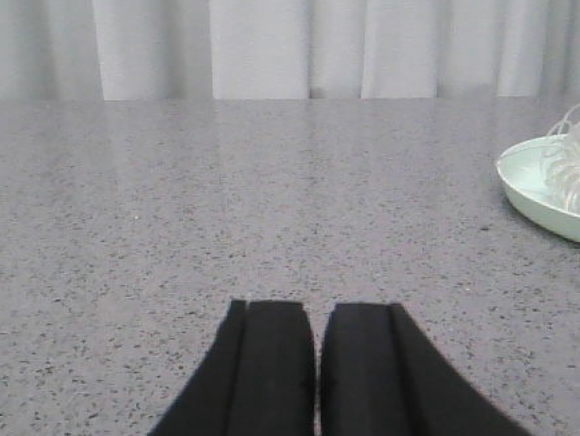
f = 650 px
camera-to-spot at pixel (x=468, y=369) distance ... 26.2 centimetres
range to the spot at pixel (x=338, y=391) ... 9.2 centimetres
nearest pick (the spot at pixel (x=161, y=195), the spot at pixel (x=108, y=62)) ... the spot at pixel (x=161, y=195)
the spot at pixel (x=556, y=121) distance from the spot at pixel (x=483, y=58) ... 13.5 centimetres
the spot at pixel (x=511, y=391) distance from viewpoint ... 24.9 centimetres
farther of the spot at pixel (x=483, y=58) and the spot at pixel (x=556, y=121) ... the spot at pixel (x=483, y=58)
